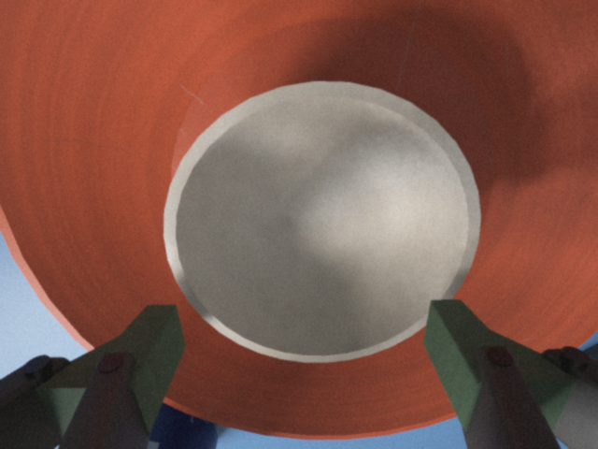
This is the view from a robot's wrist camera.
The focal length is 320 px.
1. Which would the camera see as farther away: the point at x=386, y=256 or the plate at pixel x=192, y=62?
the point at x=386, y=256
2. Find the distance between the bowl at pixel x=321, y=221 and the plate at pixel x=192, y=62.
0.059 meters
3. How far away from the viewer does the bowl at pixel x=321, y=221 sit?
0.106 meters
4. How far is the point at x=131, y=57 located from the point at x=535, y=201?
0.125 meters
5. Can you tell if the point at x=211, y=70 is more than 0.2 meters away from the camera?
no
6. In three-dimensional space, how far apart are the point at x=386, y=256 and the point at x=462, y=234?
0.028 meters
